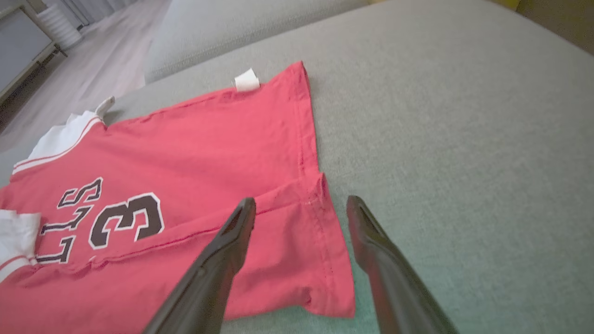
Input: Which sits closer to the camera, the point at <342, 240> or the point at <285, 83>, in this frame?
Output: the point at <342, 240>
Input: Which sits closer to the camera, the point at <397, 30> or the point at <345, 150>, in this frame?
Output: the point at <345, 150>
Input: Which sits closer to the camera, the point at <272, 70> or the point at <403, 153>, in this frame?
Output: the point at <403, 153>
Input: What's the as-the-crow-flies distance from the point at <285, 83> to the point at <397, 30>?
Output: roughly 6.5 in
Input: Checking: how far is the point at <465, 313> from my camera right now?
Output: roughly 4.9 in
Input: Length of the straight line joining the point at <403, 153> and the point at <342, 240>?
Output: roughly 3.4 in
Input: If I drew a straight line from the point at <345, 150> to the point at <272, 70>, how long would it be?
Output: roughly 6.4 in
